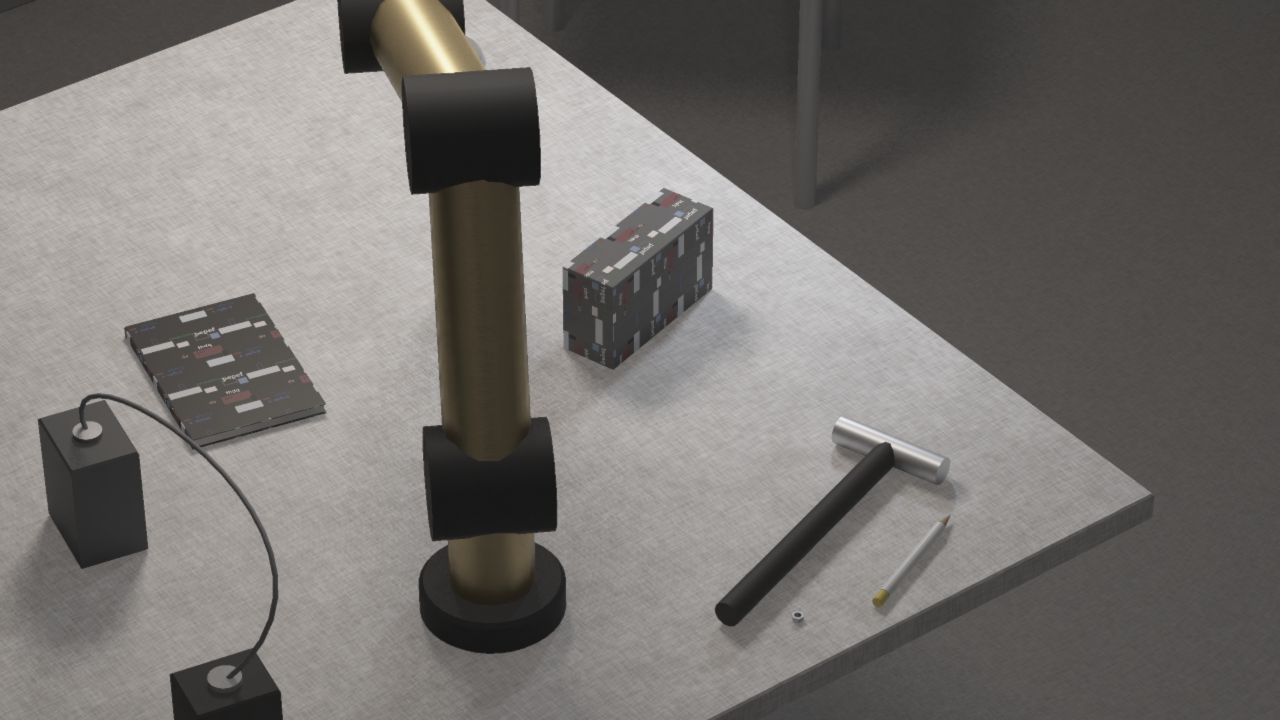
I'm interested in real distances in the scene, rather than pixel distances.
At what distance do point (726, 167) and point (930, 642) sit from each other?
959 millimetres

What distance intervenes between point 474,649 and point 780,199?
1758 mm

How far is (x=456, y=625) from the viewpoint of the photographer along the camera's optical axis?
3.321 metres

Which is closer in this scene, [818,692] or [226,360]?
[226,360]

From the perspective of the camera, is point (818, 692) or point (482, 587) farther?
point (818, 692)

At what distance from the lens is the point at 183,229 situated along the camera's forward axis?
3.841 metres

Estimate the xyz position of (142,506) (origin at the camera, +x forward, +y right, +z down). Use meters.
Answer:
(3.415, -0.437, 0.129)

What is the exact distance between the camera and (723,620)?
3.364m

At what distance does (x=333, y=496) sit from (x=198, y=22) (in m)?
1.949

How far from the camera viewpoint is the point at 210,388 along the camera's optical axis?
142.38 inches

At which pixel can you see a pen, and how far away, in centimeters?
(910, 562), 341.9 centimeters

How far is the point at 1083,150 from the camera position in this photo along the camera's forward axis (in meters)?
5.089

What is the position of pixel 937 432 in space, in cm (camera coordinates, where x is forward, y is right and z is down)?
(358.3, 27.4, 6.7)

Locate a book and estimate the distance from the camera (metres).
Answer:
[224,370], 3.639 metres

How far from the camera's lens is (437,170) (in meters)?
3.150

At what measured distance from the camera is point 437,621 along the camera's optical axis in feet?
10.941

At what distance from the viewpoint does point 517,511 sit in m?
3.260

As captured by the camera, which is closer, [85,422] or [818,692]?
[85,422]

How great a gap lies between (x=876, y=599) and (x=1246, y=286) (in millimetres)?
1595
